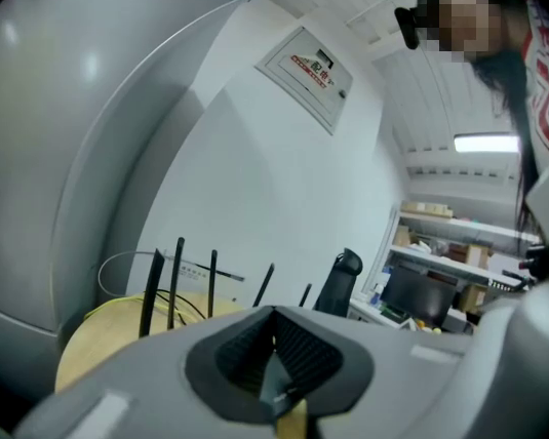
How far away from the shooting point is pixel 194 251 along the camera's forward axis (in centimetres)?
45.8

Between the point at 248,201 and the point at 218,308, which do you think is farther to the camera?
the point at 248,201

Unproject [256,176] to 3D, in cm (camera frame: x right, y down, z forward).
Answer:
(-6.3, -14.9, 52.7)

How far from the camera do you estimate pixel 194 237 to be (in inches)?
17.89

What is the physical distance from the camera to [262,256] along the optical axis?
1.909 feet

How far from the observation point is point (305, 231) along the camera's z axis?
667mm

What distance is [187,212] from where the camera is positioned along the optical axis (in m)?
0.436

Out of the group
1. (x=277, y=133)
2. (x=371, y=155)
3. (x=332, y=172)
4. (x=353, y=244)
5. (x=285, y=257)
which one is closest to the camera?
(x=277, y=133)

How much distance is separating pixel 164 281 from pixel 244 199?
388 millimetres

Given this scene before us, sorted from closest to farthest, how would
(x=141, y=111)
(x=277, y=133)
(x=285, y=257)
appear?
(x=141, y=111), (x=277, y=133), (x=285, y=257)

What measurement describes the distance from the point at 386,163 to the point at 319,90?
1263 millimetres

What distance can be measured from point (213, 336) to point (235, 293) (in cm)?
51.0

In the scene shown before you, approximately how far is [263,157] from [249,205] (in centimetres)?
17.8

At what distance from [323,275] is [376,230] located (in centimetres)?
101.5

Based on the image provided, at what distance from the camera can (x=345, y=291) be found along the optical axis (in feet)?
3.314

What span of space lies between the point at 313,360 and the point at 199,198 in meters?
0.485

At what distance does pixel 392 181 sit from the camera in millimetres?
1534

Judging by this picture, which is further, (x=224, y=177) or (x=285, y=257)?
(x=285, y=257)

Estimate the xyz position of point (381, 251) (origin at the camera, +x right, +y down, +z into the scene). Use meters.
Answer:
(1.178, 0.341, 1.504)

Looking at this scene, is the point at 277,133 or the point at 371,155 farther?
the point at 371,155

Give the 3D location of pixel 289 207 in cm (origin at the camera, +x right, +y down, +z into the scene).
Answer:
(6.1, -4.7, 61.2)

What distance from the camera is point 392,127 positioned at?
4.910 ft

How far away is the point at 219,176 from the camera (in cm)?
46.9
